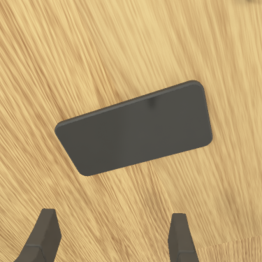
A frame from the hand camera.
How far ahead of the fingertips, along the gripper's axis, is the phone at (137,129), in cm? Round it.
9
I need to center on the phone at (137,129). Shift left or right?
right
